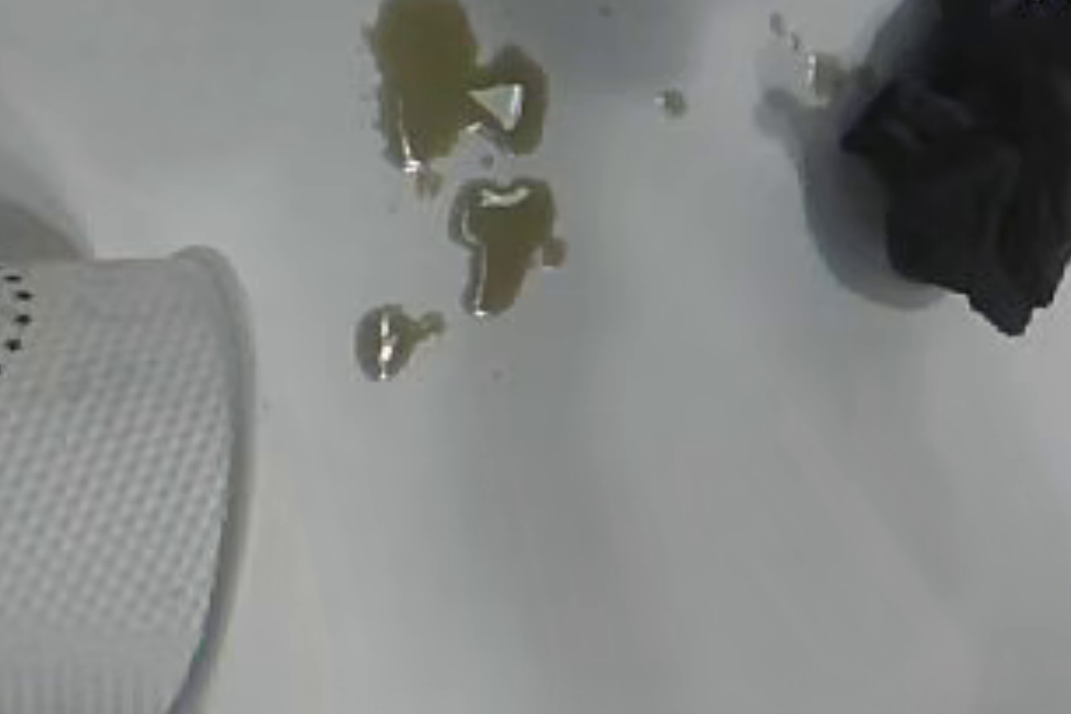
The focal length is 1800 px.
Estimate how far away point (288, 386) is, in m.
0.387
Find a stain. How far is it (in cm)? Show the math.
Location: (502, 225)
Endpoints: (500, 182), (517, 297)
Apparent size = √((517 - 500)² + (297 - 182)²) = 116 px
Real size ≈ 2.8 cm
Depth = focal length · real size / apparent size = 1800 · 2.8 / 116 = 43.4 cm
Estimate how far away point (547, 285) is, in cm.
42.2
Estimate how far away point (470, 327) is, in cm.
41.2
